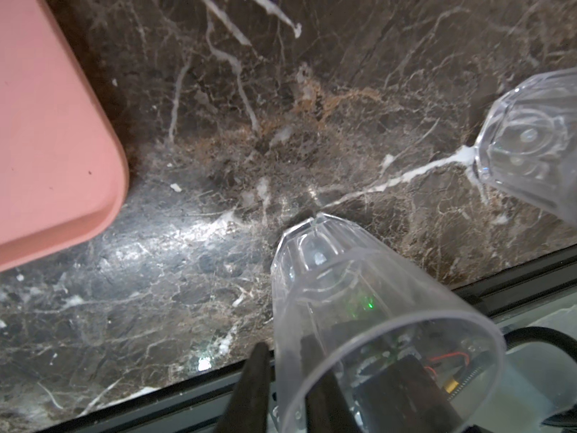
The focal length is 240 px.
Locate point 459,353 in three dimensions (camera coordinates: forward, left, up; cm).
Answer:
(20.0, -14.1, -10.5)

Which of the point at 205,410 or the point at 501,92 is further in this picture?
the point at 205,410

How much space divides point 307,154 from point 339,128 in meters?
0.022

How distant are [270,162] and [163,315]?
114 millimetres

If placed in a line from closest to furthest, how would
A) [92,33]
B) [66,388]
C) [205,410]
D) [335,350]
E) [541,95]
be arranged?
[335,350]
[92,33]
[541,95]
[66,388]
[205,410]

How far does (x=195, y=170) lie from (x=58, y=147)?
5.7 centimetres

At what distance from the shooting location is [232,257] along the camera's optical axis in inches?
5.90

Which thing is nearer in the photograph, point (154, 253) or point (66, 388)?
point (154, 253)

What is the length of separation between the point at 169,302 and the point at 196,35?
0.137 meters

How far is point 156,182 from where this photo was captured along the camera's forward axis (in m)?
0.124

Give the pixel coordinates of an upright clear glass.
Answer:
(373, 293)

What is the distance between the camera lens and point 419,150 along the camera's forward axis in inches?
5.87

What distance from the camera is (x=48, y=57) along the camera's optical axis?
9.5 centimetres

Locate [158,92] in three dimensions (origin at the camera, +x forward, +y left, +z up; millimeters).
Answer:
(110, 59, 53)

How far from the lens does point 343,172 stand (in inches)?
5.67

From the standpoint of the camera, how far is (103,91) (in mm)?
105

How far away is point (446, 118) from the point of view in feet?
0.476

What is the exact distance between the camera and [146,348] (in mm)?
162
